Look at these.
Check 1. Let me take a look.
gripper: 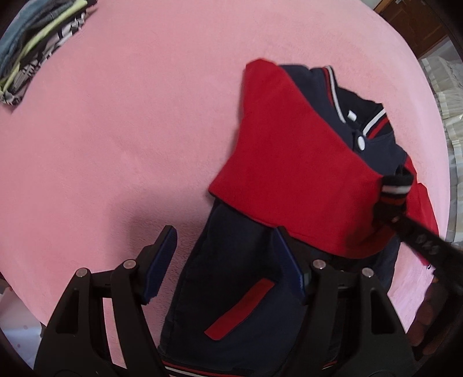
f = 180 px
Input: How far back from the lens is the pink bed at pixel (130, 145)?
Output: About 5.8 inches from the camera.
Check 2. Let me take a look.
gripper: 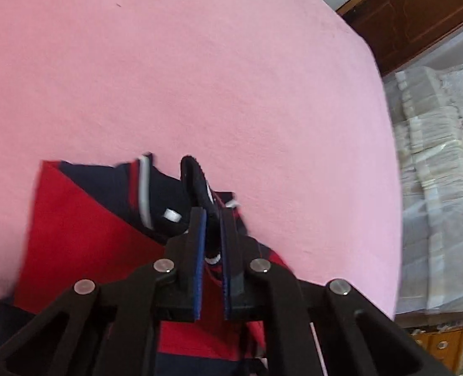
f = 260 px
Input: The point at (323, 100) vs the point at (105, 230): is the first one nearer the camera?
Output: no
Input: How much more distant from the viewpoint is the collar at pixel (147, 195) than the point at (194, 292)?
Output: The collar at pixel (147, 195) sits 6.7 inches further back.
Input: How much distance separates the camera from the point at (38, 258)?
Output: Looks like 6.7 inches.
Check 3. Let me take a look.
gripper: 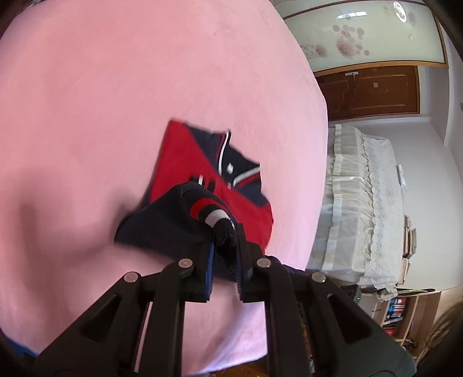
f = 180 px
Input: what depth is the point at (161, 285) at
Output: Depth: 2.4 inches.
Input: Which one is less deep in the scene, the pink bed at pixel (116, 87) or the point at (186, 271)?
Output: I'd say the point at (186, 271).
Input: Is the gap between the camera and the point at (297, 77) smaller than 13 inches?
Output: no
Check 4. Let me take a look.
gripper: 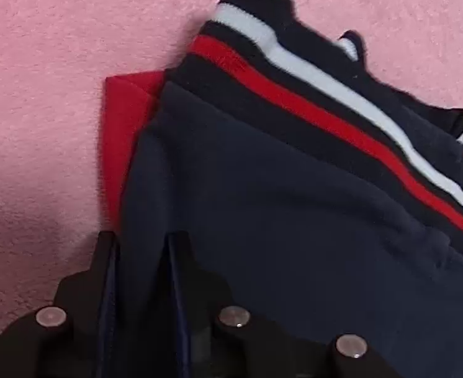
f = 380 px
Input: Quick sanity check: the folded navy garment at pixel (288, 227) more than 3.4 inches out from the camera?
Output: yes
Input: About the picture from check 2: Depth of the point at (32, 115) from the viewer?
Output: The camera is 7.7 inches from the point at (32, 115).
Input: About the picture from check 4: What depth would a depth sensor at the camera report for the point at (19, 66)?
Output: 4.6 inches.
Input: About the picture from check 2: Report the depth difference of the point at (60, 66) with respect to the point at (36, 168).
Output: Looks like 1.4 inches.
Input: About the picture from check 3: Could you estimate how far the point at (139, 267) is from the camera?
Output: Around 8.5 inches.
